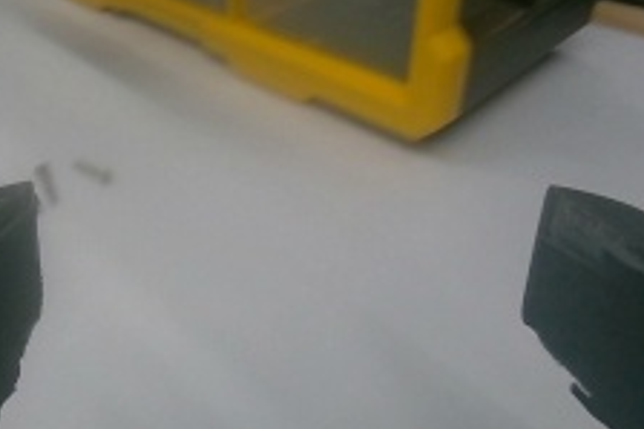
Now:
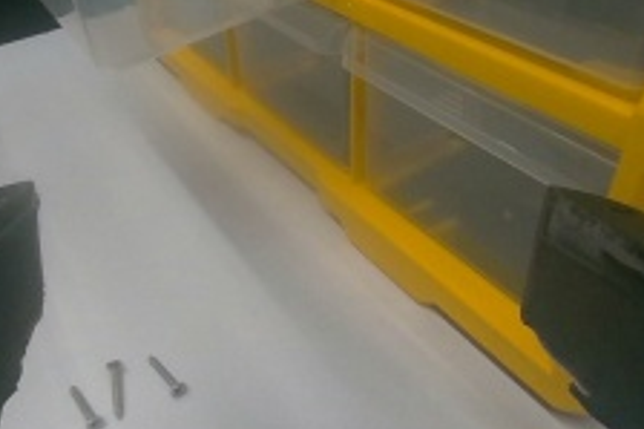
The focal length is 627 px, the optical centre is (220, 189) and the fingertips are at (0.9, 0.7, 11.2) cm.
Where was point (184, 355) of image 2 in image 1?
[105, 158]
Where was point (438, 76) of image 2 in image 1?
out of view
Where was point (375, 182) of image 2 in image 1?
[252, 18]
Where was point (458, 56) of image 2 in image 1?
out of view
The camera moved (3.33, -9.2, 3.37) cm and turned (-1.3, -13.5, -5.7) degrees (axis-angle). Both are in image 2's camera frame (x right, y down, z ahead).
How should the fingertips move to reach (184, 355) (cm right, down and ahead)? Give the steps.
Same point in image 1: (105, 158)
Lens distortion: small
Without the rotation = (105, 158) rotated by (1.3, 13.5, 5.7) degrees = (258, 140)
Disparity in y = 140 - 355 = -215 px
Pixels from centre = 140 - 189 = -49 px
Depth = (focal length · move down - pixels from centre · move ahead) / disparity = (627 · (-9.2) - (-49) · 3.37) / (-215) = (-5768.4 - (-165.13)) / (-215) = -5603.27 / (-215) = 26.1 cm
Right of the camera = (x - centre x) · depth / focal length = (184 - 220) · 26.1 / 627 = -1.5 cm
Down from the camera = (y - centre y) · depth / focal length = (355 - 189) · 26.1 / 627 = 6.9 cm
From the fingertips = (right, down, depth) - fingertips = (-1.5, 6.9, 26.1) - (0.9, 0.7, 11.2) = (-2.4, 6.2, 14.9) cm
Is that point where the fingertips would close? no
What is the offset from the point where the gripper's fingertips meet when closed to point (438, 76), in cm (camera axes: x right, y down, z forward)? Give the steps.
Same point in image 1: out of view, so can't triangulate
Depth ≈ 21.5 cm
Right of the camera = (x - centre x) · depth / focal length = (438 - 220) · 21.5 / 627 = 7.5 cm
Down from the camera = (y - centre y) · depth / focal length = (76 - 189) · 21.5 / 627 = -3.9 cm
From the fingertips = (right, down, depth) - fingertips = (7.5, -3.9, 21.5) - (0.9, 0.7, 11.2) = (6.6, -4.6, 10.3) cm
Is that point where the fingertips would close? no
